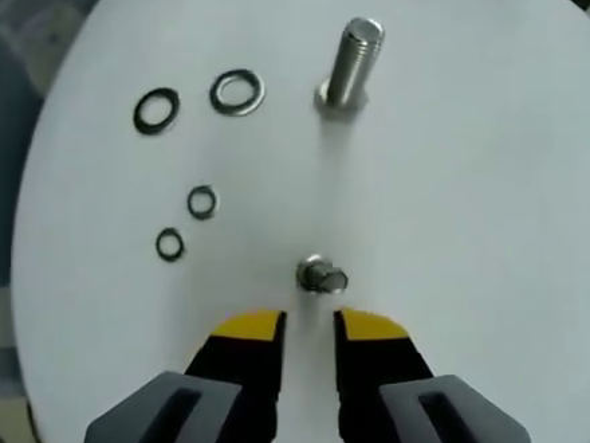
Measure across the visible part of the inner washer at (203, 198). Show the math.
Physical span ≈ 1.9 cm
Opposite edges: (203, 185), (203, 219)
Span in the image = 219 − 185 = 34 px
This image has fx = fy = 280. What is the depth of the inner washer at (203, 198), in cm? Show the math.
Distance from the camera = focal length × physical span ÷ span in the image = 280 × 1.9 ÷ 34 = 15.6 cm
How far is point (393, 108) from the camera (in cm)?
17.7
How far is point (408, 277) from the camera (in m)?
0.15
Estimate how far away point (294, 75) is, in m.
0.18
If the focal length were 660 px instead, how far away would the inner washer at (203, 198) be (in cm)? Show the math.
Distance from the camera = focal length × physical span ÷ span in the image = 660 × 1.9 ÷ 34 = 36.9 cm
